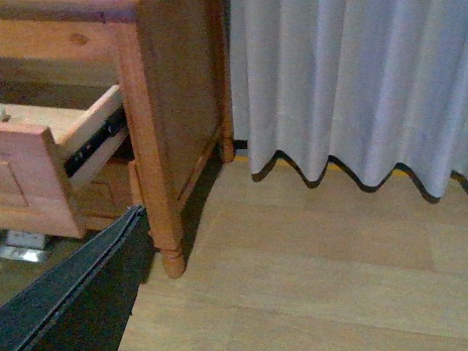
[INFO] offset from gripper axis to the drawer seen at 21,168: 10.4 in to the left; 6.5 in down.
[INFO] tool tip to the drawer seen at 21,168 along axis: 9.9 in.
